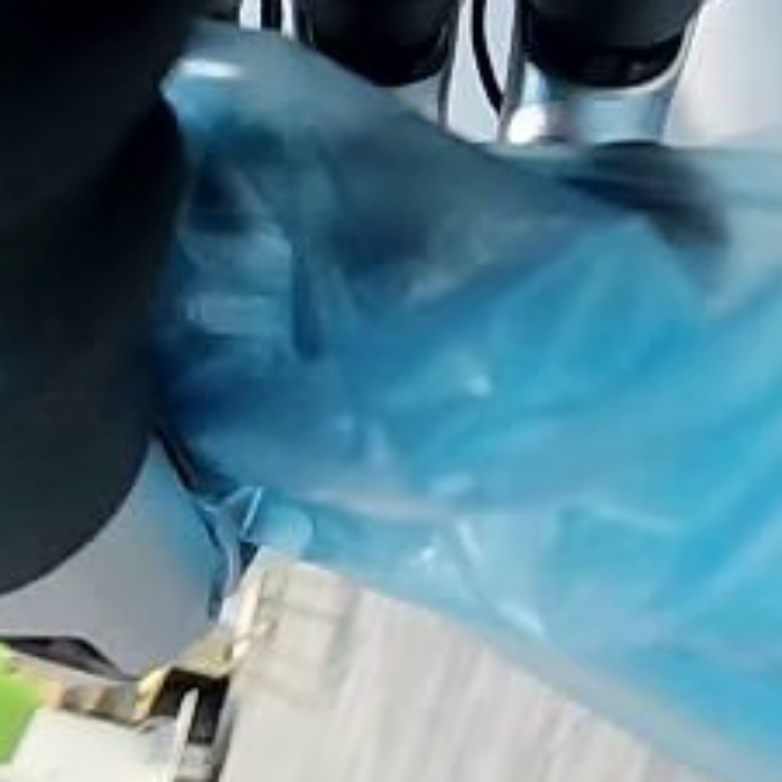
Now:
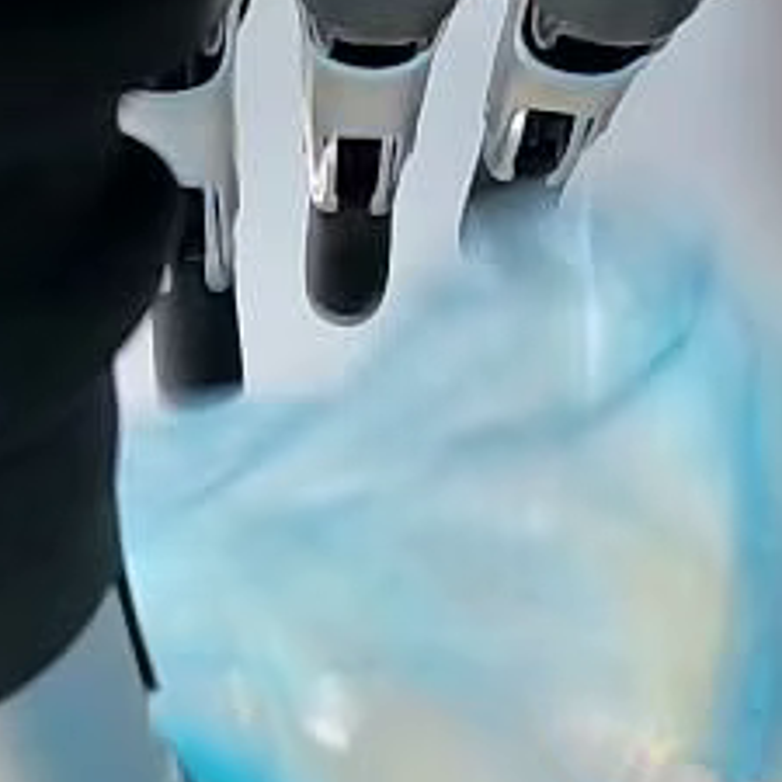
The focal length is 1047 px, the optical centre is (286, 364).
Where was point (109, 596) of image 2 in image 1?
on the gripper
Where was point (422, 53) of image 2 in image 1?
on the gripper
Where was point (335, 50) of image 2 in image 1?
on the gripper
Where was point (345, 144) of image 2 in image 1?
on the gripper
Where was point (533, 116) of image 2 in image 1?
on the gripper
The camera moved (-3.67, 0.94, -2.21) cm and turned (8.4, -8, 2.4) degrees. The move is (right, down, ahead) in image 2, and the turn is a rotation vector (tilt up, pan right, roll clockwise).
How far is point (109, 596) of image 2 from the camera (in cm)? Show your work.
Match in image 1: it moves with the camera, so can't triangulate
Depth ≈ 7.4 cm
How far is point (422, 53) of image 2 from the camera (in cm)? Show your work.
Match in image 1: it moves with the camera, so can't triangulate
Depth ≈ 11.7 cm
